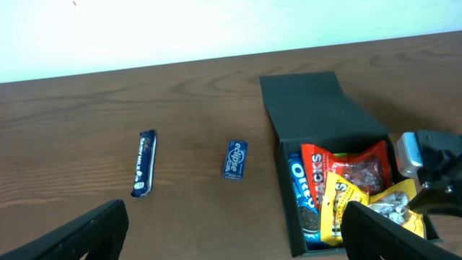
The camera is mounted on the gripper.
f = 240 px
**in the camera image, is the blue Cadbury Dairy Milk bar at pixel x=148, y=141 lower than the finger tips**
no

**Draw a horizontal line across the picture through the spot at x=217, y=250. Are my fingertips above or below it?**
above

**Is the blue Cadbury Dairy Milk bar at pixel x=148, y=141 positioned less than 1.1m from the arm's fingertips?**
yes

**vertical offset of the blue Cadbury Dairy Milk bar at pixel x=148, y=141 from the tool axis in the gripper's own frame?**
0.166m down

